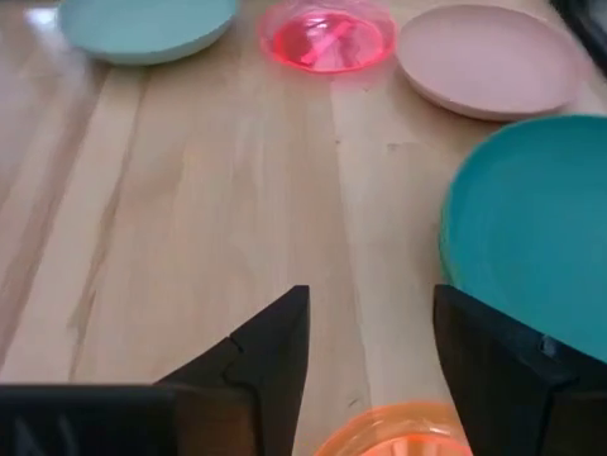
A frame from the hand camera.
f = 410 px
**What's the depth to the large teal plate at (593,241)? A rough figure will do.**
0.29 m

**In the actual world, the orange plate at (398,430) is how far from the large teal plate at (593,241)? A rough figure will do.**
0.20 m

**In this picture, how far from the camera is the surface at (39,62)? A rough figure will do.**
0.47 m

**distance camera the orange plate at (398,430)
A rough figure will do.**
0.24 m

**What's the as-the-crow-flies distance from the surface at (39,62) to the surface at (345,428)? A rough figure will do.**
0.50 m

**If I'm looking through this camera, how far away is the surface at (58,340)? A rough figure will do.**
0.28 m

**For this image, is the surface at (548,267) less than 0.13 m away from the camera?**
no

**Judging from the image, how far is the surface at (474,189) from the surface at (58,340)? A rough figure will do.**
0.31 m

